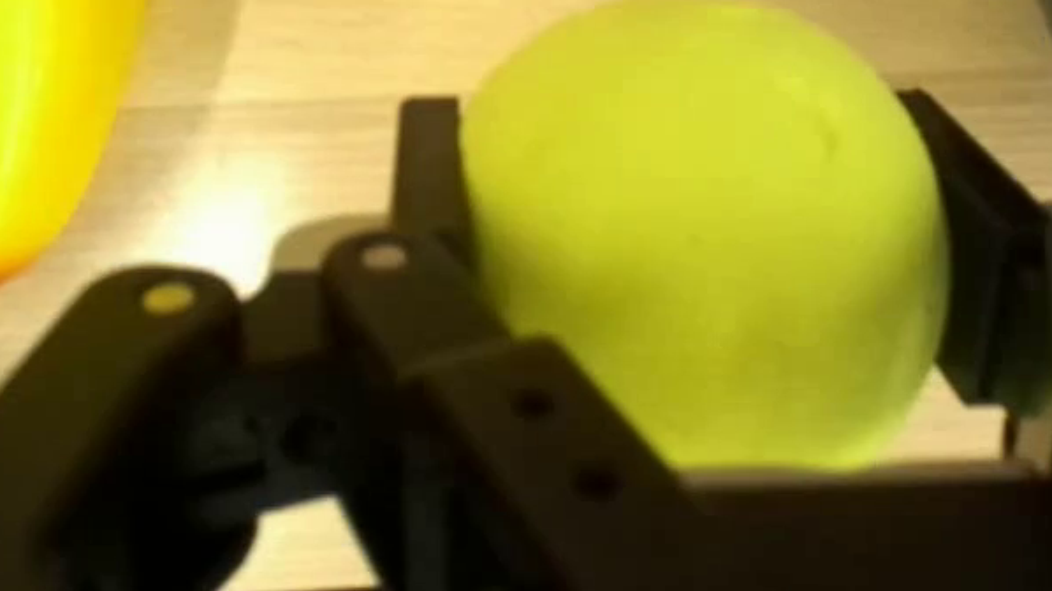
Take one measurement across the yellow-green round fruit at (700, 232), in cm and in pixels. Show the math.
True size ≈ 5.1 cm
Opposite edges: (474, 232), (945, 232)
Size in pixels = 945 − 474 = 471 px
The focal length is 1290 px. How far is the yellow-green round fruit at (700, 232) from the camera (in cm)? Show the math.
Depth = focal length × true size / size in pixels = 1290 × 5.1 / 471 = 14.0 cm
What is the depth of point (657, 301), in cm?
13.3
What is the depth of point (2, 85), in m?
0.212
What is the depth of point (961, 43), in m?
0.261
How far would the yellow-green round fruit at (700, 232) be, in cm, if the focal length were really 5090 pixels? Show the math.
Depth = focal length × true size / size in pixels = 5090 × 5.1 / 471 = 55.1 cm
